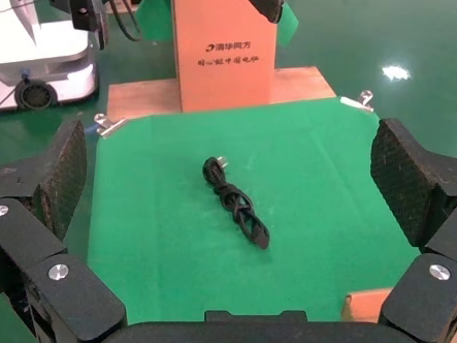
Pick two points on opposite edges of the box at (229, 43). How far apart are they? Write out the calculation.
Actual span ≈ 39.1 cm
Edges: (177, 46), (276, 41)
Span in the image = √((276 - 177)² + (46 - 41)²) = 99 px
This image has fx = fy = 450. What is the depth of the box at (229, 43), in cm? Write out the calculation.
Distance = focal length · actual span / span in the image = 450 · 39.1 / 99 = 177.7 cm
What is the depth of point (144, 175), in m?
0.817
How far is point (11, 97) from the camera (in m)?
2.189
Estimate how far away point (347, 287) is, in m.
0.616
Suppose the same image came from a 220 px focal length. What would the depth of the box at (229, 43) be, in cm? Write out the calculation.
Distance = focal length · actual span / span in the image = 220 · 39.1 / 99 = 86.9 cm
